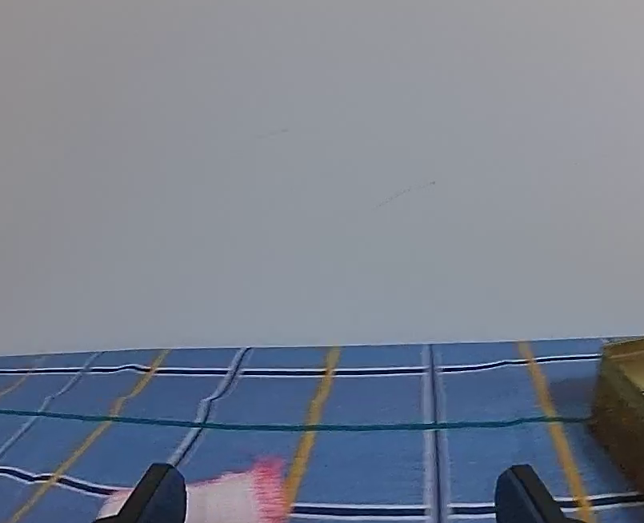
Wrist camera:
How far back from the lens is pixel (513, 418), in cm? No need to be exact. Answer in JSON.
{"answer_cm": 30}
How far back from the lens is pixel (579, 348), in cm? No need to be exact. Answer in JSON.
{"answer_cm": 38}
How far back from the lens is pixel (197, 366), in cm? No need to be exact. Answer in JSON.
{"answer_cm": 42}
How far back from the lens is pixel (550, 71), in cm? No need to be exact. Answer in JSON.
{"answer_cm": 34}
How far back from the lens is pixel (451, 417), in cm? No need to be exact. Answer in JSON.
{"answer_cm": 31}
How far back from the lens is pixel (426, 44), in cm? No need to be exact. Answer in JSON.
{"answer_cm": 36}
